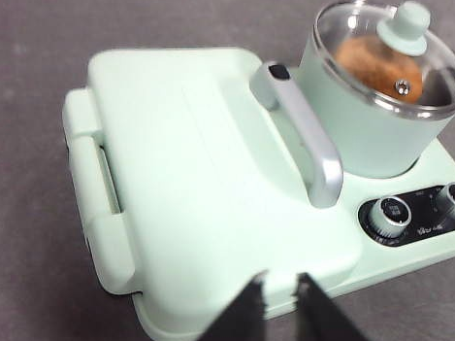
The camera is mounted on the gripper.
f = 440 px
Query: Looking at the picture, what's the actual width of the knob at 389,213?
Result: About 1.2 inches.
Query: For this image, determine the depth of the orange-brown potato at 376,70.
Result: About 15.8 inches.
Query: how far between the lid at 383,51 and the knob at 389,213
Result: About 5.8 inches.
